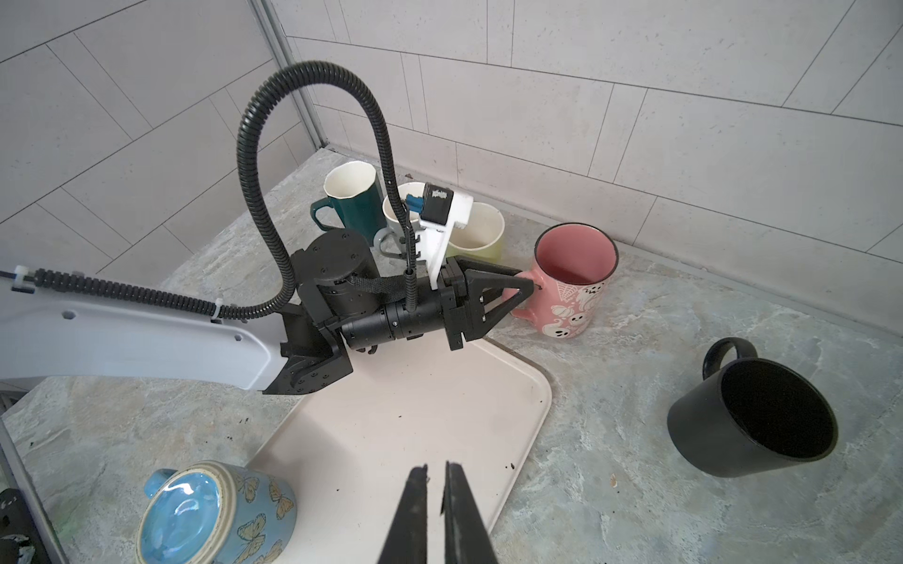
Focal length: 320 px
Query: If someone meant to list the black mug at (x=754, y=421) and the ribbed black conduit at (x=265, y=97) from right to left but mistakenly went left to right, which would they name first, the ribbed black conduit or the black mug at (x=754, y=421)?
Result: the ribbed black conduit
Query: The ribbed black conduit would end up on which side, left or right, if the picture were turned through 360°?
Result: left
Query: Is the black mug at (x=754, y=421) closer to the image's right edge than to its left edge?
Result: yes
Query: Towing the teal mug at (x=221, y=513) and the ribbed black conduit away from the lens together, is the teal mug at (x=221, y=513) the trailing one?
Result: no
